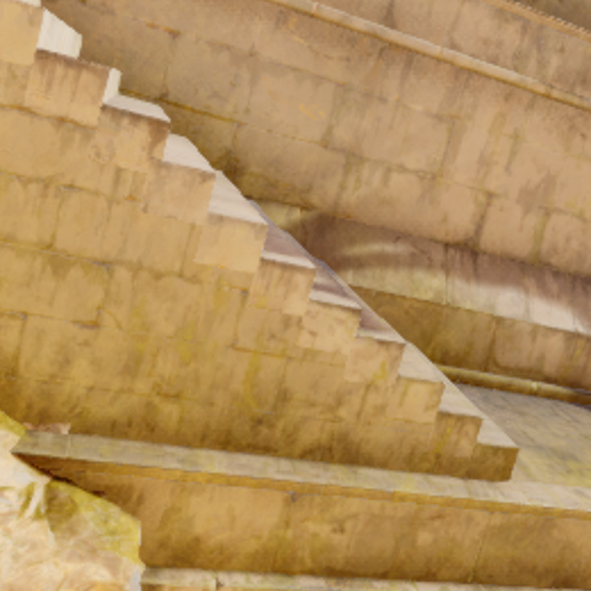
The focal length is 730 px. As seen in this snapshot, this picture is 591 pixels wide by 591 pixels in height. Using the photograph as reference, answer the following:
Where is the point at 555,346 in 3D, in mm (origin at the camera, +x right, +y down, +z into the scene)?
(2799, 533, 7518)

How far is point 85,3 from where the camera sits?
242 inches

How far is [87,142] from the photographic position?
3.96 m

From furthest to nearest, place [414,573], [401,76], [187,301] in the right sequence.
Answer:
[401,76] > [414,573] > [187,301]

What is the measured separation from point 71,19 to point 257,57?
1.56m

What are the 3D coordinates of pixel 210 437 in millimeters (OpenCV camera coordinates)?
(-479, 837, 4570)

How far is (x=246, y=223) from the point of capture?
423 centimetres

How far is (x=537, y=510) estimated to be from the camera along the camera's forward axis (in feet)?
16.4

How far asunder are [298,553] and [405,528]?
27.9 inches

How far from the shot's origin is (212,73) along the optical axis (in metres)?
6.49

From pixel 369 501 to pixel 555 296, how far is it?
12.9ft

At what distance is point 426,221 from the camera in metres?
7.28

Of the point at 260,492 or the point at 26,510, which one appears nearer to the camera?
the point at 26,510

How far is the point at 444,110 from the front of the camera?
6.98 m

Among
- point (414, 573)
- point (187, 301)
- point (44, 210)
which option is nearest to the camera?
point (44, 210)

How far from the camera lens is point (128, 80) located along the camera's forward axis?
638cm

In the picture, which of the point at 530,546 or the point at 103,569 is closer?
the point at 103,569

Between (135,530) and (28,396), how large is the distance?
96cm

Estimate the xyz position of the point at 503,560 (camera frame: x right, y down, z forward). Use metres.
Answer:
(1.48, 1.83, 5.08)

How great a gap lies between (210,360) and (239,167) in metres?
2.82

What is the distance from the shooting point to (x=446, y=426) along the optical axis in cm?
489

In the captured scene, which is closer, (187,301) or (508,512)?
(187,301)

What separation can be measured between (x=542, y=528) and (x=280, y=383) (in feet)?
7.18
